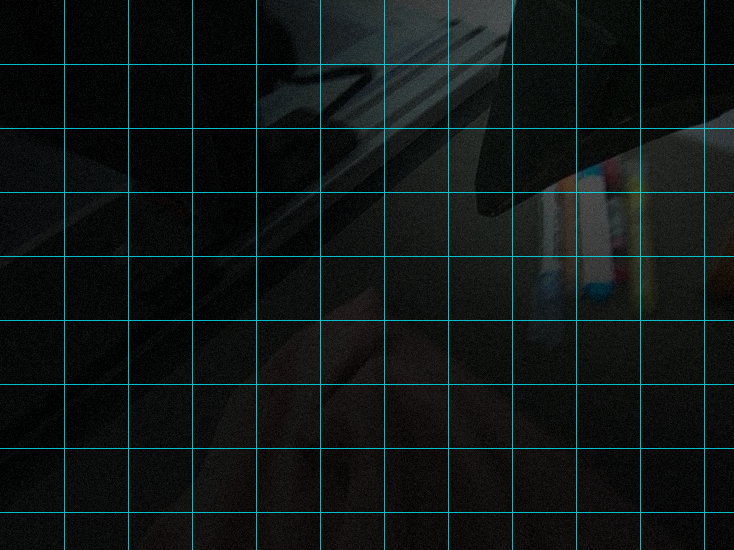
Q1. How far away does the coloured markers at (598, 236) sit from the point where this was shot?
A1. 27.6 cm

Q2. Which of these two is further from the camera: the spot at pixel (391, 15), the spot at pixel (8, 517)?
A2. the spot at pixel (391, 15)

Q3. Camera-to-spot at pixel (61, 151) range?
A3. 39.5 cm

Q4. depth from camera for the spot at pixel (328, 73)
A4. 32.0 cm

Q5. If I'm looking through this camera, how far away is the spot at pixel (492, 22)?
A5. 47.4 cm

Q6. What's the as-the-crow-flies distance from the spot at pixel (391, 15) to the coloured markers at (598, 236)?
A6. 36.4 cm

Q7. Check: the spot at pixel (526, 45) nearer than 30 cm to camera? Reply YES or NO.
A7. YES

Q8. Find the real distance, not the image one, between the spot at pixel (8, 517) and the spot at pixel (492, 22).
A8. 53.0 cm

